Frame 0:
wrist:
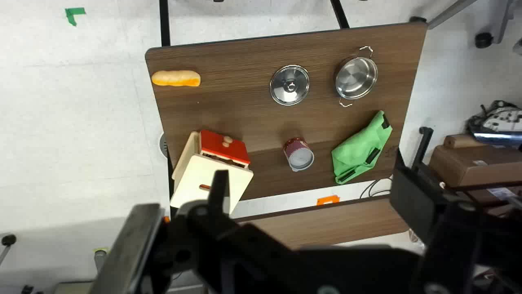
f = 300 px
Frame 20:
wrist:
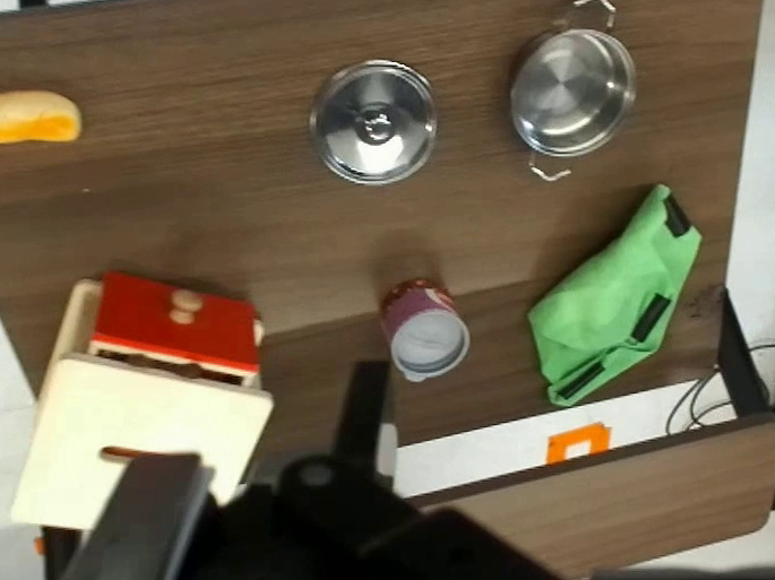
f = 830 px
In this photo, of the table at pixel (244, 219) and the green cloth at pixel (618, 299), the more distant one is the green cloth.
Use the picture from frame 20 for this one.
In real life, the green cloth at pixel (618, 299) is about 20.4 cm long.
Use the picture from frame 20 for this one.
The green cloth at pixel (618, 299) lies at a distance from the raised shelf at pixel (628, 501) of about 26.4 cm.
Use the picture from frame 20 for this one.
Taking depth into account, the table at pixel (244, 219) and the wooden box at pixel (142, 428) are 17.7 cm apart.
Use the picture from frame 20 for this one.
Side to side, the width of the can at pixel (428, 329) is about 6.4 cm.
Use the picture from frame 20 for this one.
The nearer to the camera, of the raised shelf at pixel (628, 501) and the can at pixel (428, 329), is the can.
